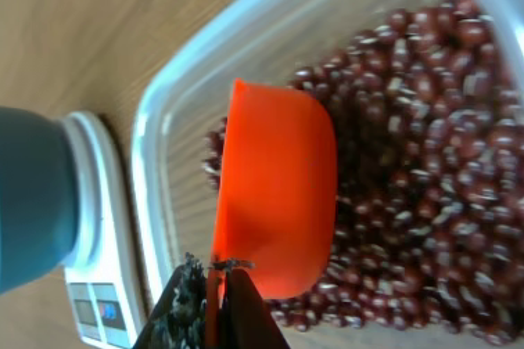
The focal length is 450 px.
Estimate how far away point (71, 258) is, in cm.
38.5
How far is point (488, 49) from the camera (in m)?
0.11
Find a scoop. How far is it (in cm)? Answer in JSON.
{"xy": [275, 219], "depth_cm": 11.8}
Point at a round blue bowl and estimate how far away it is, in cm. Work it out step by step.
Pixel: (20, 148)
Opposite edges: (17, 109), (31, 280)
Size in the image = √((31 − 17)² + (280 − 109)²) = 172 px
Physical size ≈ 14.0 cm
Distance from the camera = focal length × physical size / size in the image = 450 × 14.0 / 172 = 36.6 cm
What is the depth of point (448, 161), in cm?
12.6
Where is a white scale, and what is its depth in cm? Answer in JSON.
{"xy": [99, 263], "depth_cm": 38.5}
